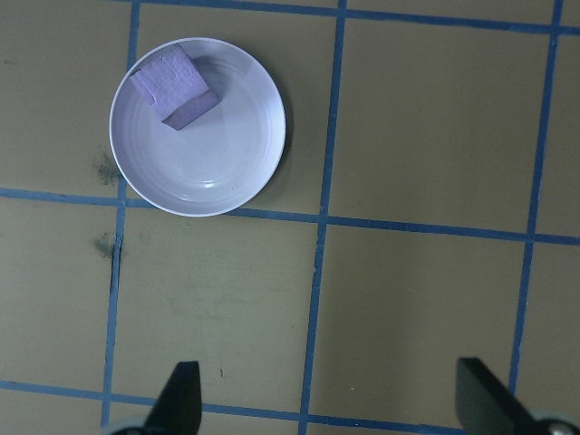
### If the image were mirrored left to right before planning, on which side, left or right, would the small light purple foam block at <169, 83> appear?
Right

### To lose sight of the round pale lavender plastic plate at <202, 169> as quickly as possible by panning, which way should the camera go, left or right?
Right

